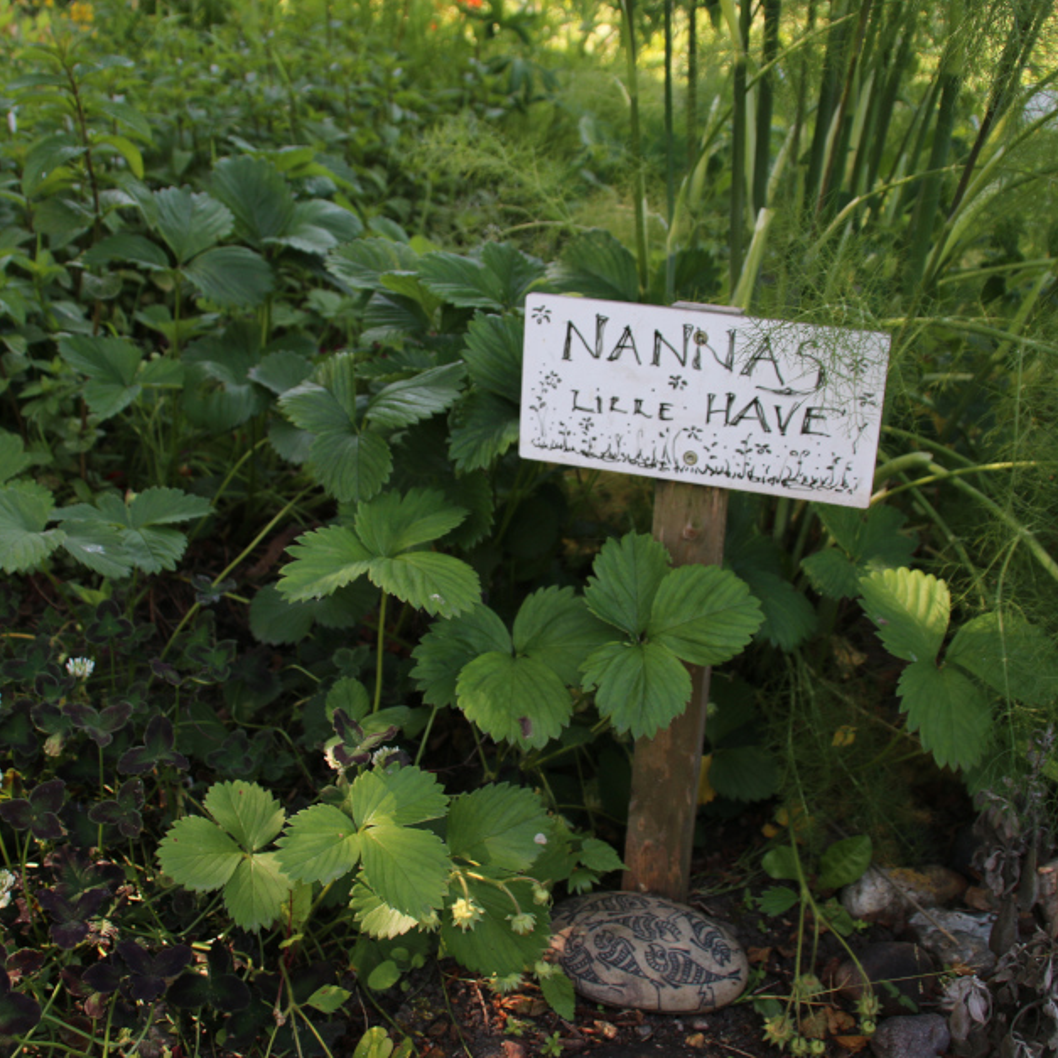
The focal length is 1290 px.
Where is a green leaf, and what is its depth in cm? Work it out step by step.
Pixel: (481, 277)
Endpoints: (415, 270), (540, 277)
Size in the image = sqrt((540 - 415)^2 + (277 - 270)^2) = 125 px
Physical size: about 8.3 cm
Depth = focal length * physical size / size in the image = 1290 * 8.3 / 125 = 85.7 cm
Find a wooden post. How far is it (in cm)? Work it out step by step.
Pixel: (684, 738)
Endpoints: (658, 895), (714, 307)
Size in the image = sqrt((714 - 658)^2 + (895 - 307)^2) = 591 px
Physical size: about 36.1 cm
Depth = focal length * physical size / size in the image = 1290 * 36.1 / 591 = 78.8 cm
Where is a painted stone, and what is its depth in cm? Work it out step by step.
Pixel: (647, 954)
Endpoints: (555, 930), (746, 979)
Size in the image = sqrt((746 - 555)^2 + (979 - 930)^2) = 197 px
Physical size: about 11.8 cm
Depth = focal length * physical size / size in the image = 1290 * 11.8 / 197 = 77.3 cm
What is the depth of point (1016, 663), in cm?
72.0
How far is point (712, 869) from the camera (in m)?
0.868
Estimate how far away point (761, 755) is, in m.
0.857
